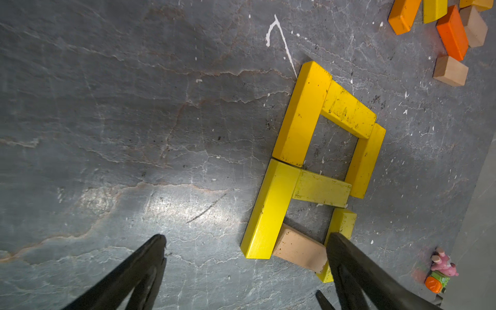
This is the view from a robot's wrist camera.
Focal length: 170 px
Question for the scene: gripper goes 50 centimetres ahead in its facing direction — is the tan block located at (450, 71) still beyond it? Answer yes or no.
No.
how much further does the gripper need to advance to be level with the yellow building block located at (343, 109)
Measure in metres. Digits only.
0.120
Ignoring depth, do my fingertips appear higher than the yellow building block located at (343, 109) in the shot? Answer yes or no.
No.
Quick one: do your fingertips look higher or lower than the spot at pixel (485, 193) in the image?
Lower.
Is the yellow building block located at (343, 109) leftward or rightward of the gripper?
right
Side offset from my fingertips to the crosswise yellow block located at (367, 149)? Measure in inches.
right by 5.9
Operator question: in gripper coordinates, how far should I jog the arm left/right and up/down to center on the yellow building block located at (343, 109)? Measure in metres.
right by 0.103; up by 0.040
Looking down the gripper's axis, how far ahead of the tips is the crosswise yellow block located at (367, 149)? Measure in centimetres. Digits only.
13.0
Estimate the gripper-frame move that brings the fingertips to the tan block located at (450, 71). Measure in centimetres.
right by 32.8; up by 6.6; forward by 23.8
